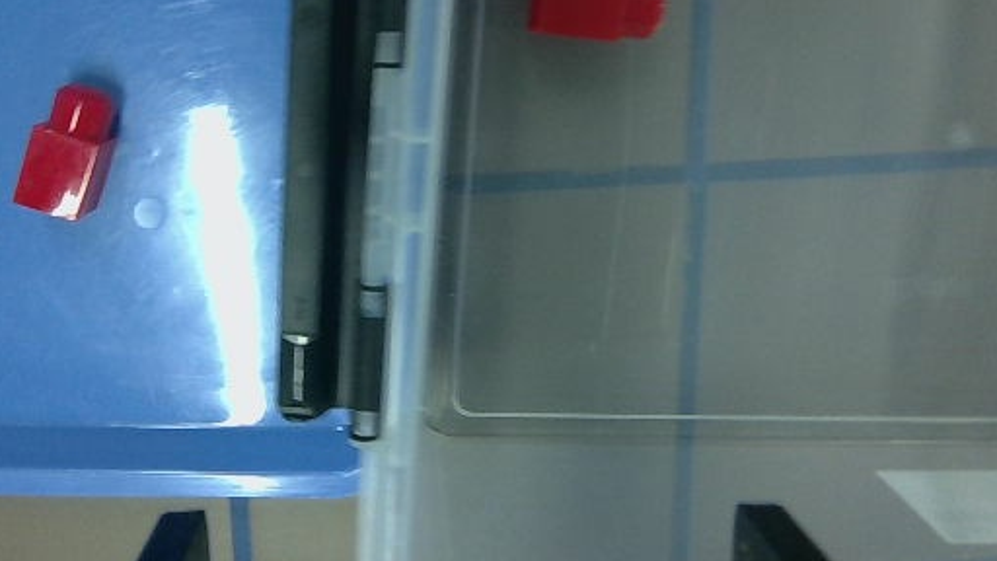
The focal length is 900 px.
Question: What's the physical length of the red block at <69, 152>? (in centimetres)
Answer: It measures roughly 6.1 cm.

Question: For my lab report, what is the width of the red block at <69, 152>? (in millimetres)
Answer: Best guess: 36 mm.

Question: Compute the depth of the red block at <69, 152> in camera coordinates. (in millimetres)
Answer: Roughly 406 mm from the viewpoint.

